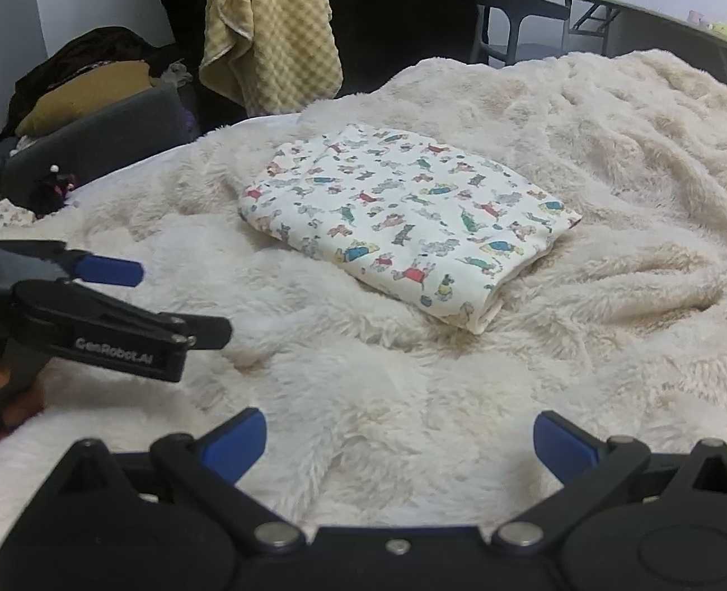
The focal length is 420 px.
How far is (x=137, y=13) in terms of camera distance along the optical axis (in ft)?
4.08

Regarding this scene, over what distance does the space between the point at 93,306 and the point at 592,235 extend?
36.1 centimetres

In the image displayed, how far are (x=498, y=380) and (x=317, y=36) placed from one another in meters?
1.10

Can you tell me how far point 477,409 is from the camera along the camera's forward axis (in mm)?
213

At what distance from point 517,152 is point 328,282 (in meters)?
0.30

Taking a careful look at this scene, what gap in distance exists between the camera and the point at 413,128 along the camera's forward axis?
0.52 metres

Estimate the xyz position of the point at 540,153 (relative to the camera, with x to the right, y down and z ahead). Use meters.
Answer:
(0.206, -0.173, 0.444)

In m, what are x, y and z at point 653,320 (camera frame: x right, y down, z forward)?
(0.204, 0.015, 0.243)

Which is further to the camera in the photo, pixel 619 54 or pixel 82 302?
pixel 619 54

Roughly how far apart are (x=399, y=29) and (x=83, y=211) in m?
1.46

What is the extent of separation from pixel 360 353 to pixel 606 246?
0.714 ft

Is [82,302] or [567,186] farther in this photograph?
[567,186]

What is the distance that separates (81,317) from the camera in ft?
0.49

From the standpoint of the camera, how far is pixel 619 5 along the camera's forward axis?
120.0 centimetres

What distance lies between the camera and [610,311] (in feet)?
0.83

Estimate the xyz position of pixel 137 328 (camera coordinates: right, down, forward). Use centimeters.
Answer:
(-9.8, 1.3, 16.1)

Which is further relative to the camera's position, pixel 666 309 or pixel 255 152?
pixel 255 152

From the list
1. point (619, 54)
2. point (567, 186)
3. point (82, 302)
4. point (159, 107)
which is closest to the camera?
point (82, 302)

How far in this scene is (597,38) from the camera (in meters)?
1.62

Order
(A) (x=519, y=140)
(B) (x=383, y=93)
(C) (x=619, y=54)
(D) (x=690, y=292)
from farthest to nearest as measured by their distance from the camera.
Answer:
(C) (x=619, y=54)
(B) (x=383, y=93)
(A) (x=519, y=140)
(D) (x=690, y=292)

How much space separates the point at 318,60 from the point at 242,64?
0.690ft

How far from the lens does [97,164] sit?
67.0 cm

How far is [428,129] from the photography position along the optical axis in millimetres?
516
